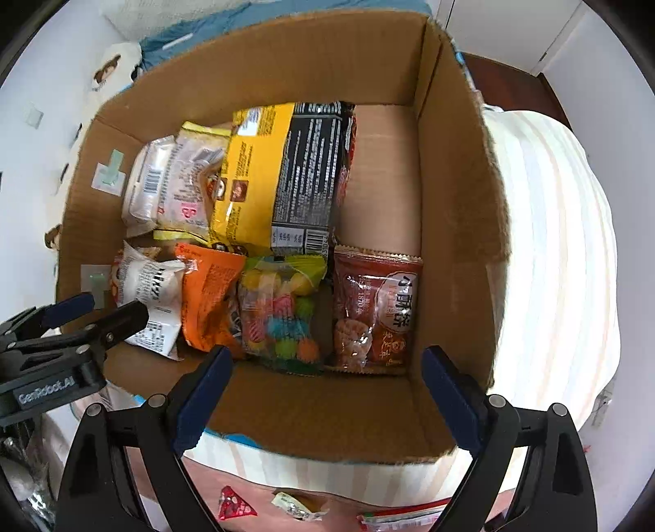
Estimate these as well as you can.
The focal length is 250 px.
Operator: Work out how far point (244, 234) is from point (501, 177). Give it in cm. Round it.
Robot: 16cm
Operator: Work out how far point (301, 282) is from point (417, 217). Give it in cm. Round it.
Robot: 10cm
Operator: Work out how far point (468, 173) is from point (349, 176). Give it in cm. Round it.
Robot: 11cm
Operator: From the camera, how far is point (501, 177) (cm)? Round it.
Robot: Estimated at 8cm.
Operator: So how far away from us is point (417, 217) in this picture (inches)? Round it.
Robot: 7in.
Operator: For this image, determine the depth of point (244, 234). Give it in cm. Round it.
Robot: It's roughly 17cm from the lens.
